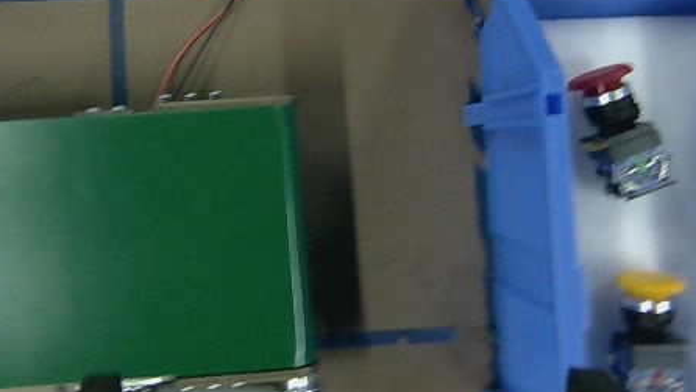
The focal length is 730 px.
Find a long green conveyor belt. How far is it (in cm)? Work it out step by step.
Pixel: (35, 253)
Edge pixels: (29, 120), (50, 383)
Size in the image = √((50 − 29)² + (383 − 120)²) = 264 px
Physical size ≈ 14.6 cm
Depth = focal length × physical size ÷ size in the image = 730 × 14.6 ÷ 264 = 40.4 cm
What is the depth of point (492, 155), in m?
0.47
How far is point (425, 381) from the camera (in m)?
0.48
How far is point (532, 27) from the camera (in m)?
0.38
